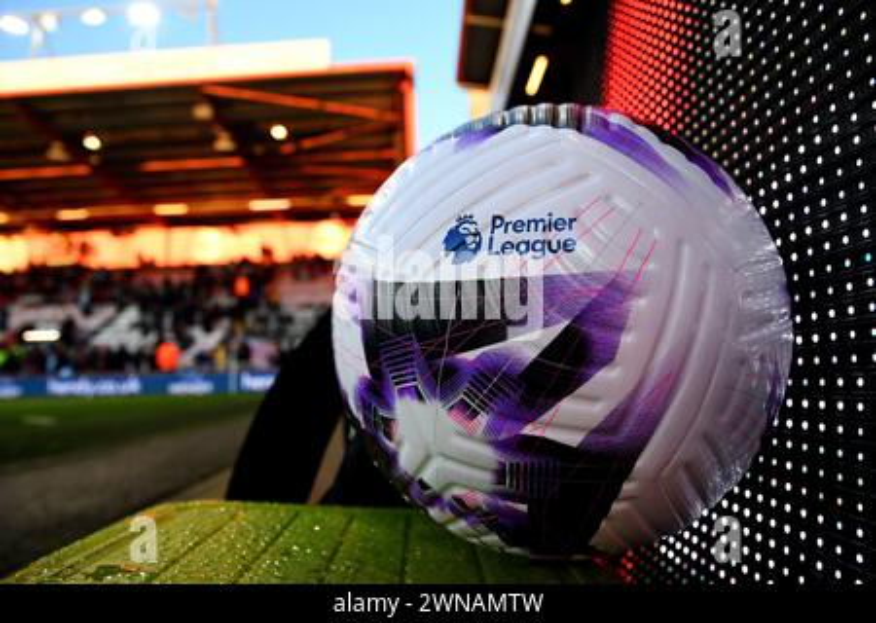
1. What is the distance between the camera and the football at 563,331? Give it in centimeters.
I'd say 45.4cm.
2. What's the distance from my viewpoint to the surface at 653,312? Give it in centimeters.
45.3cm.
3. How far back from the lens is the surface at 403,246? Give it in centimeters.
I'd say 48.8cm.
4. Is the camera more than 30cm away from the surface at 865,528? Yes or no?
yes
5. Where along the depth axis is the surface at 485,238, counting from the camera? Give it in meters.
Approximately 0.463m.
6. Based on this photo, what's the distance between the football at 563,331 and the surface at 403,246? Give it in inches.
Roughly 3.7in in a straight line.
